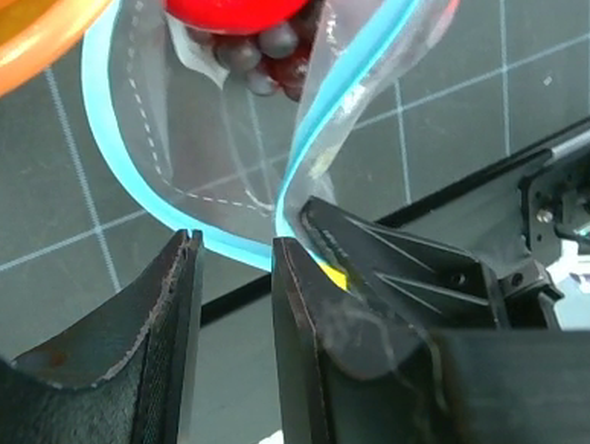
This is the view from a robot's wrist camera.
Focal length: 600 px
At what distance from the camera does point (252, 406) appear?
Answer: 410 millimeters or so.
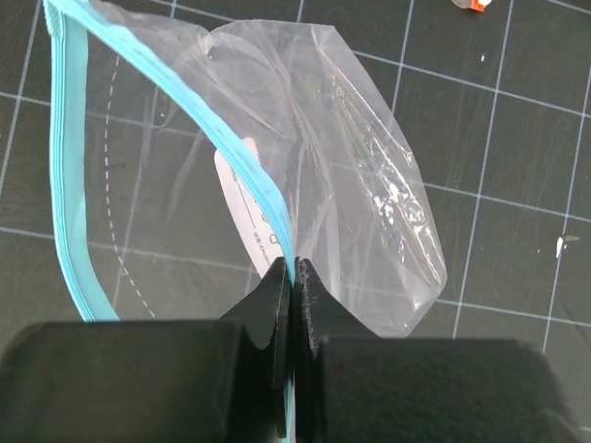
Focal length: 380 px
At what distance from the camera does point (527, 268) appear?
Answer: 384 millimeters or so.
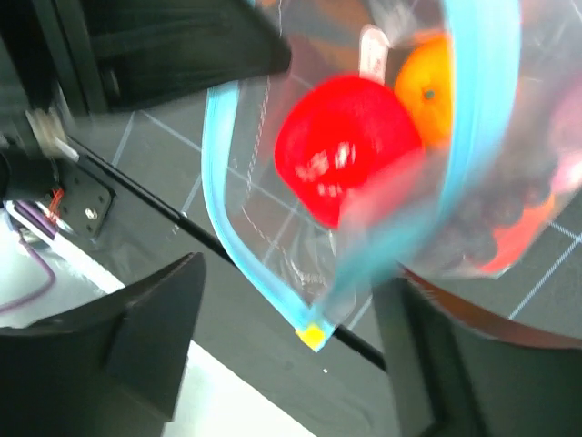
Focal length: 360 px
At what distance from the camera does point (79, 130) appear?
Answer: 415 millimeters or so.
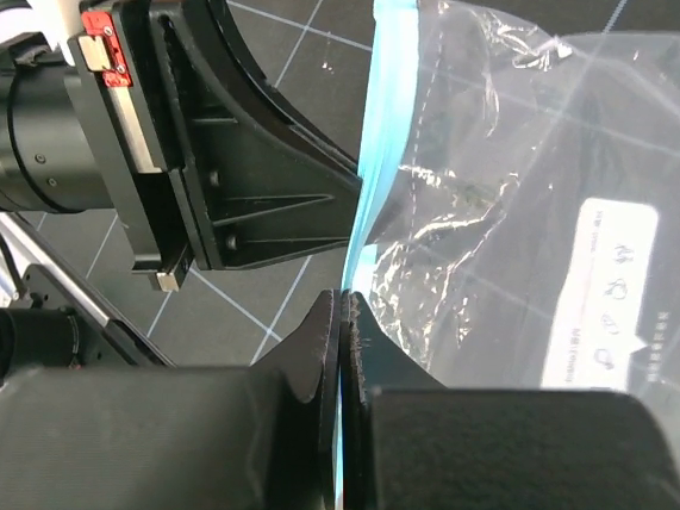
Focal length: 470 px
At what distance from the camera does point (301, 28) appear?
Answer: 370 millimeters or so.
